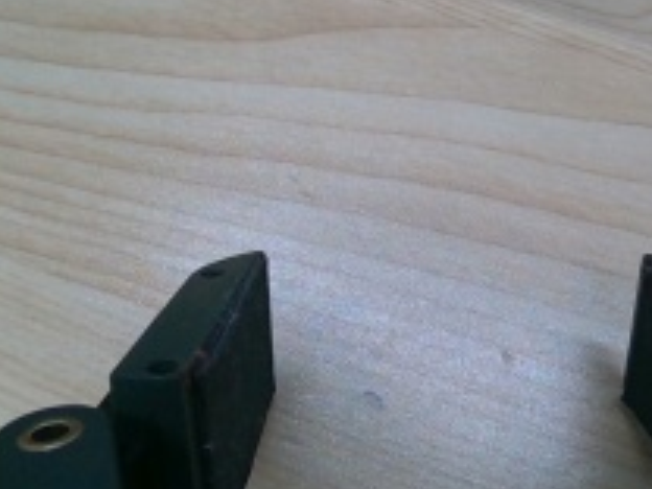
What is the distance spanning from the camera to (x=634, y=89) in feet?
0.44

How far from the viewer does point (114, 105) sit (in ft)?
0.46

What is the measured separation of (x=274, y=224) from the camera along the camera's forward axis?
0.403 feet

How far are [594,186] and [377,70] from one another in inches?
1.96

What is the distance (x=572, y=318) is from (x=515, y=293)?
1.0 centimetres

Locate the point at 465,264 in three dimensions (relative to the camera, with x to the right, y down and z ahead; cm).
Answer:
(2.4, 0.4, 11.5)

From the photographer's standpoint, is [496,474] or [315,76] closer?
[496,474]

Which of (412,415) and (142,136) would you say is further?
(142,136)

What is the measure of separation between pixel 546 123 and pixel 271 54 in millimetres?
58

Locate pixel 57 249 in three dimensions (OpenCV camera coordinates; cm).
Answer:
(-4.6, 0.1, 12.4)

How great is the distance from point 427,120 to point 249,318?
66 millimetres

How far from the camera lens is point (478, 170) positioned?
126mm

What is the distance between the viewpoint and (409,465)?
0.321ft

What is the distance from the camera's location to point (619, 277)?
11.1cm

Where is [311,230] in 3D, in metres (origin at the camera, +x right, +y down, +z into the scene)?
(-0.002, -0.002, 0.122)

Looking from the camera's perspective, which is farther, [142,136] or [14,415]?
[142,136]

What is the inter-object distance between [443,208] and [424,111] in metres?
0.02

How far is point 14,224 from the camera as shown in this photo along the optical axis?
0.13 m

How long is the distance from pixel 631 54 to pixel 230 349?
11.0cm

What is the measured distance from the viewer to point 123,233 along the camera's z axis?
0.12 metres

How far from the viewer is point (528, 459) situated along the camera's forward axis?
0.318 feet
